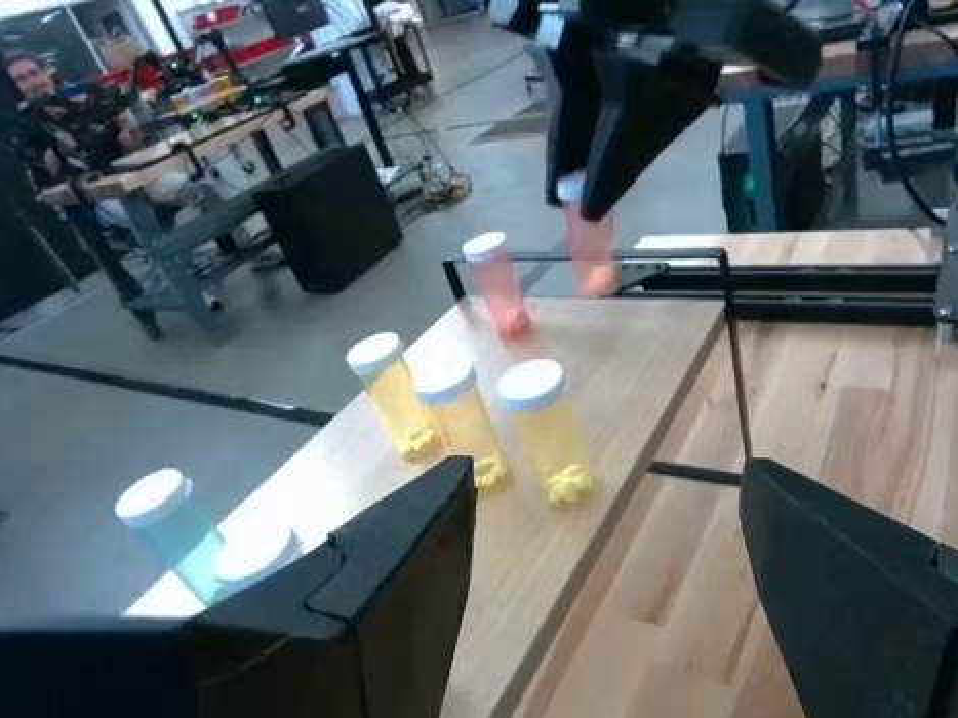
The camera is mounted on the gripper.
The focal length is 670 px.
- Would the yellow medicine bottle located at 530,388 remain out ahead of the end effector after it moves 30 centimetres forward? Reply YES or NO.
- NO
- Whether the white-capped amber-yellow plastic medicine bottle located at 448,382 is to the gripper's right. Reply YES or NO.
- NO
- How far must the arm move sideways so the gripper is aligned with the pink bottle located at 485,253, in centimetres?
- left by 5.5 centimetres
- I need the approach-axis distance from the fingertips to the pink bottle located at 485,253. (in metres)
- 0.292 metres
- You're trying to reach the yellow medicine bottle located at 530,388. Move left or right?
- left
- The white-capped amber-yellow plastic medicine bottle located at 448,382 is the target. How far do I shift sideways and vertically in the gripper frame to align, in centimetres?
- left by 5.7 centimetres, down by 4.1 centimetres
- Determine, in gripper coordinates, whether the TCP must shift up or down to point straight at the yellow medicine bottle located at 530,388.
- down
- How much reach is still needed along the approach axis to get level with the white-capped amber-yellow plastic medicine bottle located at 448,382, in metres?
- 0.159 metres
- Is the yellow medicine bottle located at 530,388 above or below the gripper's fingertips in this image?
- above
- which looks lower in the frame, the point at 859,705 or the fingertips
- the point at 859,705
